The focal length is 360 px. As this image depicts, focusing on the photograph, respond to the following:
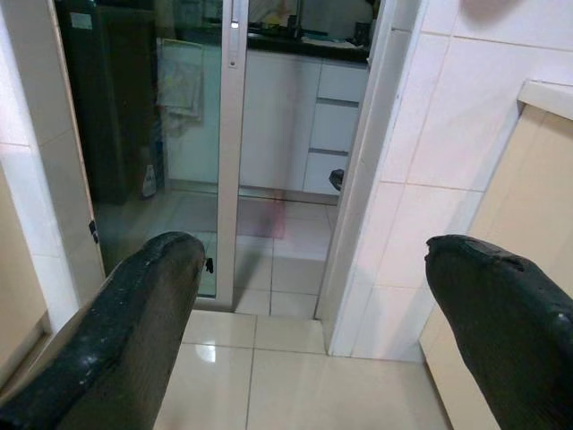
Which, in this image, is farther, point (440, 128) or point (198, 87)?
point (198, 87)

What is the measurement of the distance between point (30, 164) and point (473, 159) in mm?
863

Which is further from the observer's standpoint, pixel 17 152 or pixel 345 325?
pixel 345 325

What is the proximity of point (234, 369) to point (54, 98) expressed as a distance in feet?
2.419

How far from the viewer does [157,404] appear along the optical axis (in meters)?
0.073

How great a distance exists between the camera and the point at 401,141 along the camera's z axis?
2.238ft

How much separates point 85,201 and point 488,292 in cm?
97.1

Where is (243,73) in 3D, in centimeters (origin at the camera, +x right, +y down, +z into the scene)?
(-9.2, -29.6, 79.0)

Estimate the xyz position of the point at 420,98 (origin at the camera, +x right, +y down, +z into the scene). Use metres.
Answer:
(0.239, -0.199, 0.644)

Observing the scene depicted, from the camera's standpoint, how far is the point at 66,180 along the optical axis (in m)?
0.808

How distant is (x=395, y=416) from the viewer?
0.836 meters

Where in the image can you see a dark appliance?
[108, 99]

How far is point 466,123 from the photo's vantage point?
65.9cm

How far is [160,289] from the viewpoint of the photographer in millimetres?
72

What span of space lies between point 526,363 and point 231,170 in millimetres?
851

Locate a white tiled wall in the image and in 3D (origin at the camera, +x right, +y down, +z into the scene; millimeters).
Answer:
(430, 179), at (284, -60, 713)

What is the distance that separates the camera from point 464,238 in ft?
0.298

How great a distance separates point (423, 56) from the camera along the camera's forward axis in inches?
24.13
